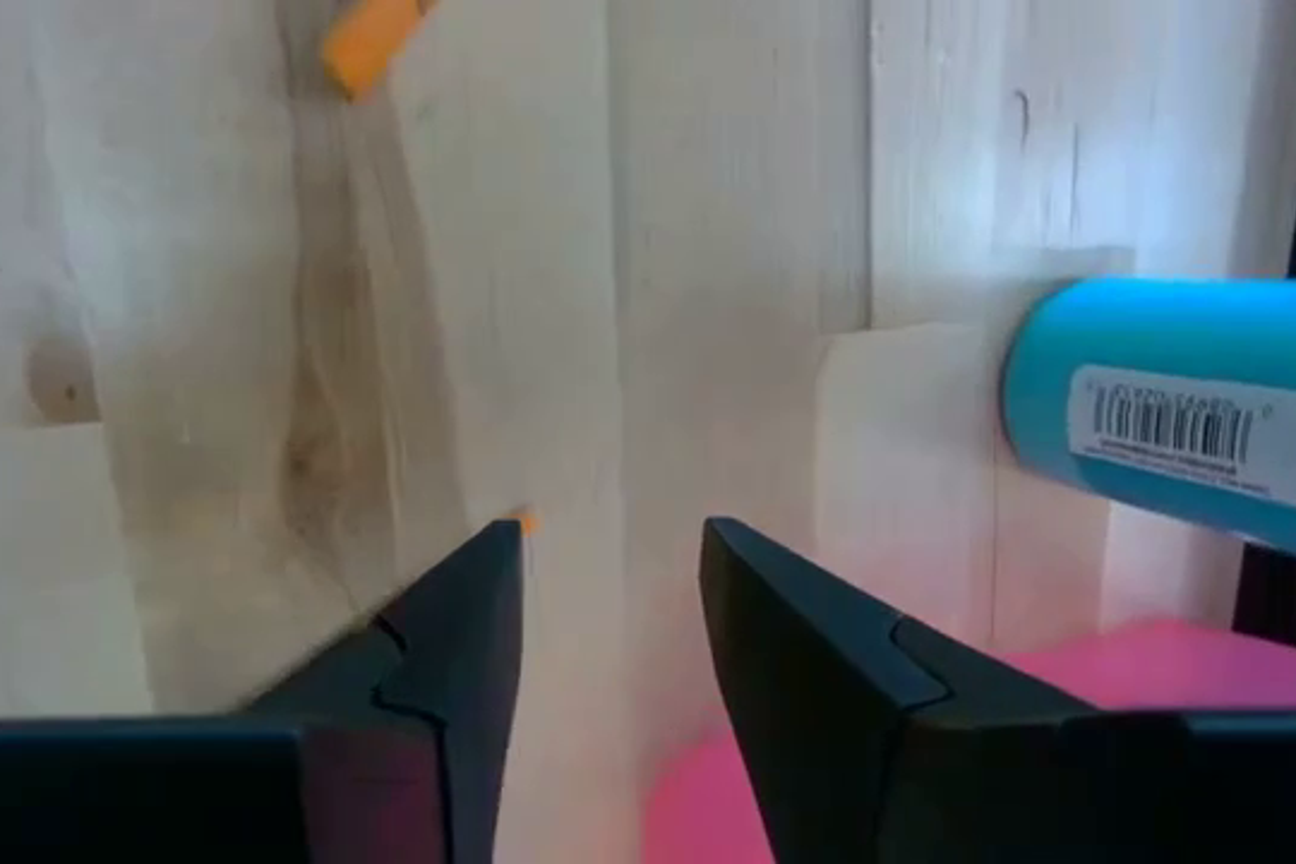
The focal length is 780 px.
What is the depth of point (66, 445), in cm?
12.2
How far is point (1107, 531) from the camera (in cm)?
19.5
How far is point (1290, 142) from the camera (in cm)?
18.8
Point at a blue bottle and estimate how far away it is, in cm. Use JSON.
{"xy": [1182, 411], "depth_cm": 13.8}
